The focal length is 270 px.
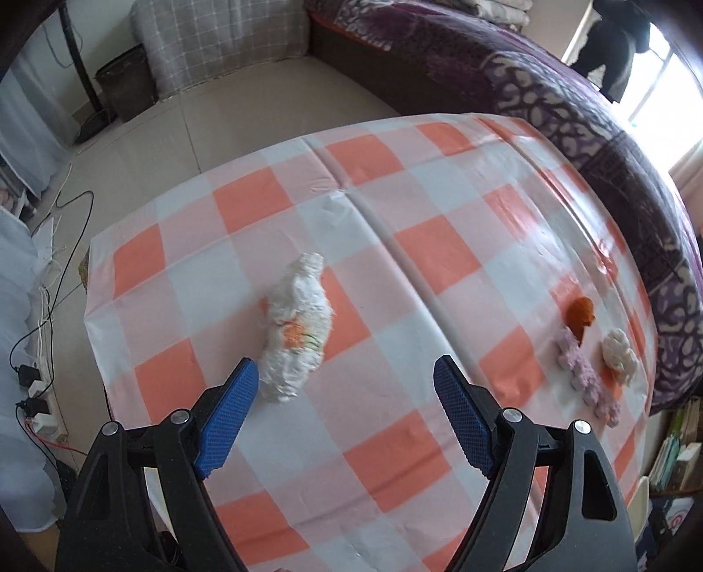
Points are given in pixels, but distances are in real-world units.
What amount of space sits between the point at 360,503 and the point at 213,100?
1.066m

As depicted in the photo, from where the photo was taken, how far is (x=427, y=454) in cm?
14.9

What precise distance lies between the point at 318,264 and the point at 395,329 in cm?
6.6

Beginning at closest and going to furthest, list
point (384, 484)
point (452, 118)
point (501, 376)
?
1. point (384, 484)
2. point (501, 376)
3. point (452, 118)

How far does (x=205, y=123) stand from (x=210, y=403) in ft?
2.833

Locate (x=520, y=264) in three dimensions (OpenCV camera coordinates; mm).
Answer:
(157, -24, 207)

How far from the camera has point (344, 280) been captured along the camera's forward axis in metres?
0.186

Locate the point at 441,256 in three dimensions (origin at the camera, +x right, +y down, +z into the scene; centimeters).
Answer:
(7.4, -2.7, 20.0)

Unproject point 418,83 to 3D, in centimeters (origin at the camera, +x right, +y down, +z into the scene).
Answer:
(18.4, -53.2, 52.7)

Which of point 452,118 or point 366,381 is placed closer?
point 366,381

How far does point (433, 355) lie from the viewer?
173 mm

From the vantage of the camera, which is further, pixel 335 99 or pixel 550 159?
pixel 335 99

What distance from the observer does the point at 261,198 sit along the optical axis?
0.204 m

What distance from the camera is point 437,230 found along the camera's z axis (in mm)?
209

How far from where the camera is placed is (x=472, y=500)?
0.135 metres

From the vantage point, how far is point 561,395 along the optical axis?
0.168m

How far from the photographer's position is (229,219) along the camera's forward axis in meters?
0.195

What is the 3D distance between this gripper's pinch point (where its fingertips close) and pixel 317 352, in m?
0.021

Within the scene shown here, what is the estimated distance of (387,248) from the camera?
198mm

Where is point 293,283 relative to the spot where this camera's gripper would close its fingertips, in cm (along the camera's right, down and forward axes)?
(-3.0, -3.9, 2.0)

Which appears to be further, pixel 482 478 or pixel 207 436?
pixel 482 478

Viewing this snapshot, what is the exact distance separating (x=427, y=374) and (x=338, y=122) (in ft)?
2.380

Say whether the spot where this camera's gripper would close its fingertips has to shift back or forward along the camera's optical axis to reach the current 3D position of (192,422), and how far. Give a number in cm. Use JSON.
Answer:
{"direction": "back", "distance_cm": 6.4}

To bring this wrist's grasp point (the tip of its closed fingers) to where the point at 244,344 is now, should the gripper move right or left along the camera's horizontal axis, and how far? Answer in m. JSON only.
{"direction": "left", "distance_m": 0.065}

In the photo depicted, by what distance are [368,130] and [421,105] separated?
1.623 ft

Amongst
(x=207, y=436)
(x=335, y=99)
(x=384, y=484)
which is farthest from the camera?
(x=335, y=99)
